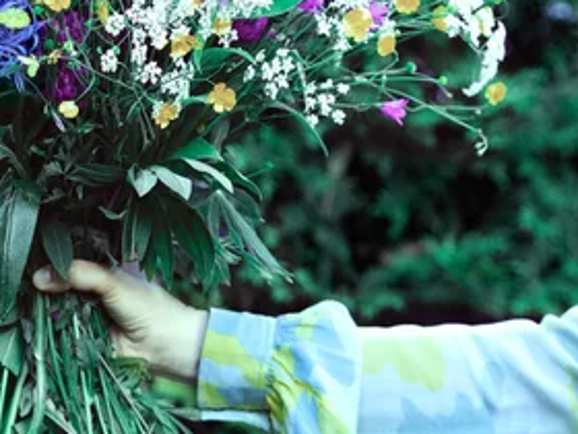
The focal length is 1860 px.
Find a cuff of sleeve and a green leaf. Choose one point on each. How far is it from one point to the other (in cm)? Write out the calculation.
Cuff of sleeve: pixel (236, 360), depth ≈ 129.5 cm
Green leaf: pixel (9, 238), depth ≈ 119.7 cm
Offset in the image plane ≈ 17.6 cm
Depth offset = 129.5 - 119.7 = 9.8 cm
Straight-line distance = √(offset in the image plane² + depth offset²) = √(17.6² + 9.8²) = 20.1 cm
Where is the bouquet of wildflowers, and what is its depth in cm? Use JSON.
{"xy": [120, 19], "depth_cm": 114.5}
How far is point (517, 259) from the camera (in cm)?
168.9
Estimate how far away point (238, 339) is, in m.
1.299
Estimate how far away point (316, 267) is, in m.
1.685
